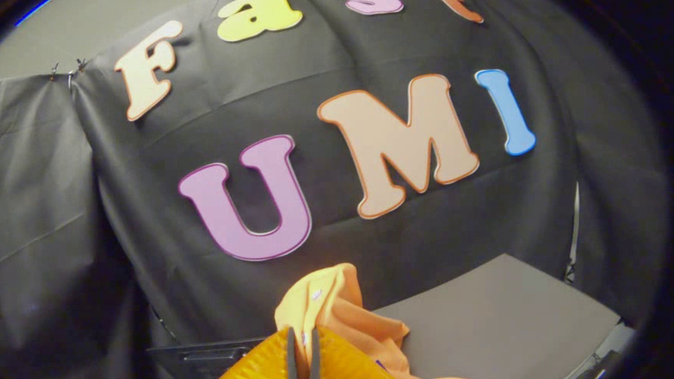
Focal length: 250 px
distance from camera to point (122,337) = 13.3 inches.
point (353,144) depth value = 20.7 inches.
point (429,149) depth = 21.1 inches.
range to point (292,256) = 22.2 inches.
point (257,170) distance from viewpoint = 20.9 inches.
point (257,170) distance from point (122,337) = 23.7 inches.
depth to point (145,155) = 19.7 inches.
